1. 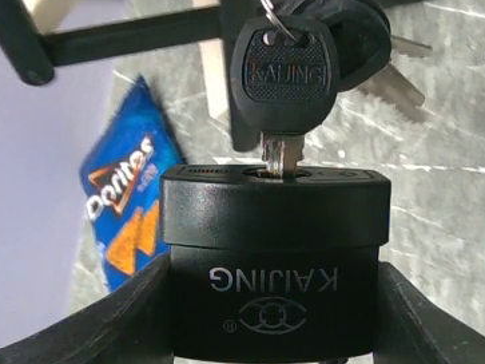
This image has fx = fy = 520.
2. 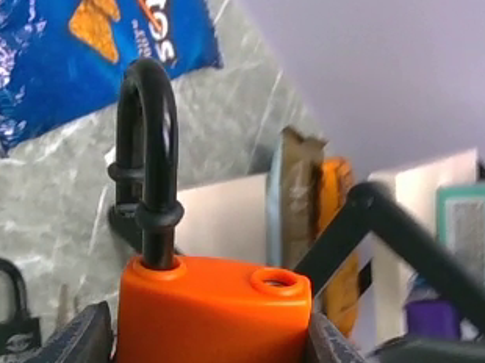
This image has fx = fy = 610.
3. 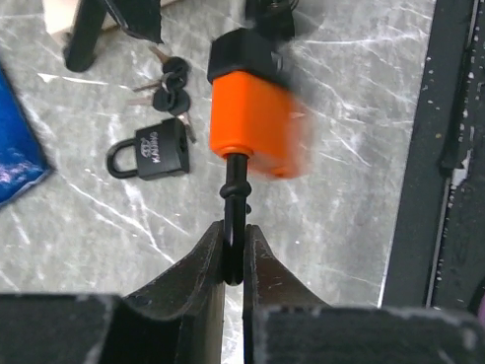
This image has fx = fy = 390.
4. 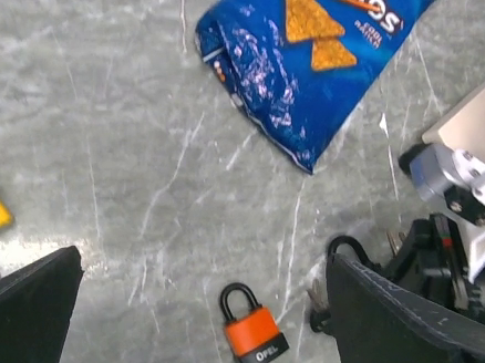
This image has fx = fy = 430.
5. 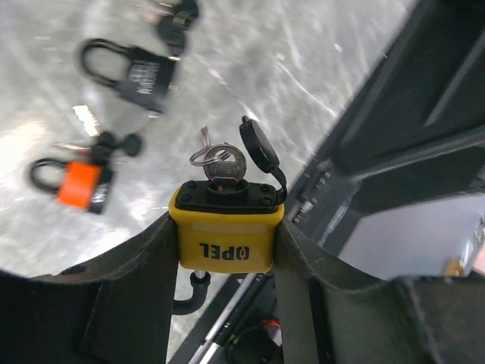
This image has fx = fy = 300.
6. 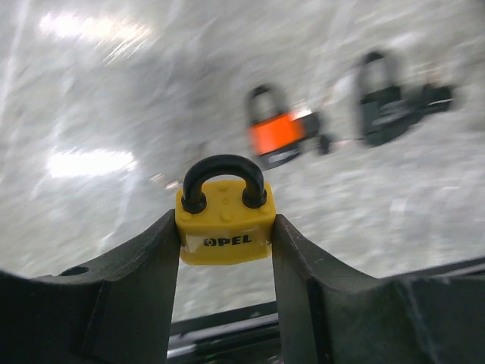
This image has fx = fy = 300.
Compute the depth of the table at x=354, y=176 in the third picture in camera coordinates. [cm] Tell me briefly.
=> Depth: 35.8 cm.
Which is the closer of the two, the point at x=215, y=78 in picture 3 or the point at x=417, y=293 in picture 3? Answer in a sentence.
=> The point at x=215, y=78 in picture 3 is closer to the camera.
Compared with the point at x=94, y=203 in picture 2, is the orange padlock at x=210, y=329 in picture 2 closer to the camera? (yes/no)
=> yes
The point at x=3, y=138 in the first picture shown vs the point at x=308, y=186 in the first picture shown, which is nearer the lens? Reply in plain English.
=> Going with the point at x=308, y=186 in the first picture shown.
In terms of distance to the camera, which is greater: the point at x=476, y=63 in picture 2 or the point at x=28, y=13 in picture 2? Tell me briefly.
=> My answer is the point at x=476, y=63 in picture 2.
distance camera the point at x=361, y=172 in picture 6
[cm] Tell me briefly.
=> That's 34.2 cm.
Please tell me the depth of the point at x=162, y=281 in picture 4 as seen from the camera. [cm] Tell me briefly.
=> 36.1 cm or so.
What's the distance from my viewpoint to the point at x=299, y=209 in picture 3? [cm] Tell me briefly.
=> That's 36.3 cm.
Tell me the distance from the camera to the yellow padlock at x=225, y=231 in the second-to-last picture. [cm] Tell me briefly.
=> It's about 12.5 cm away.
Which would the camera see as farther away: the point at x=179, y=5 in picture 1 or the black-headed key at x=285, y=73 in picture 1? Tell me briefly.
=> The point at x=179, y=5 in picture 1, I'd say.
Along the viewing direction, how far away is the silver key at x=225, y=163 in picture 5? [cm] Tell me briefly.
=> Its depth is about 12.6 cm.
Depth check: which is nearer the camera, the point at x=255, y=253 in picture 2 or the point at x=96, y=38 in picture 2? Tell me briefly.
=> It's the point at x=96, y=38 in picture 2.
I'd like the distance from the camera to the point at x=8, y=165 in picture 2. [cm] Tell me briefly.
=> Looks like 42.1 cm.
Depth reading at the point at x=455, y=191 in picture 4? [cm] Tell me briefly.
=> Estimated at 25.6 cm.
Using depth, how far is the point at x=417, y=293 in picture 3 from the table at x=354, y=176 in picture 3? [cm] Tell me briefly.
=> approx 11.7 cm
